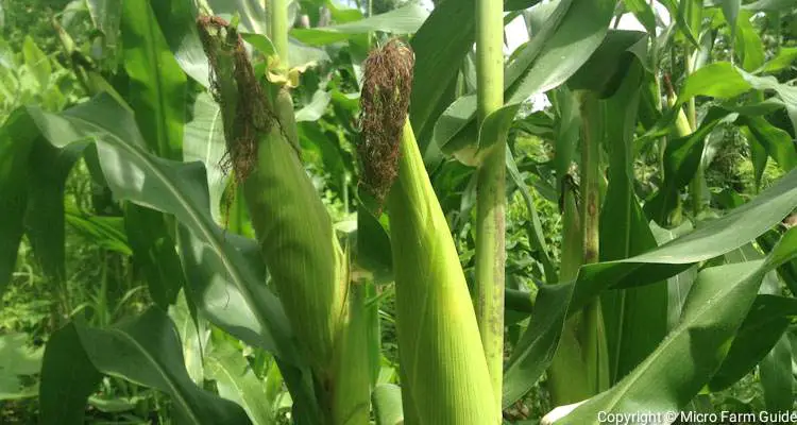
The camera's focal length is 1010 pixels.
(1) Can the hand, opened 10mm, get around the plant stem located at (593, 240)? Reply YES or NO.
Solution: NO
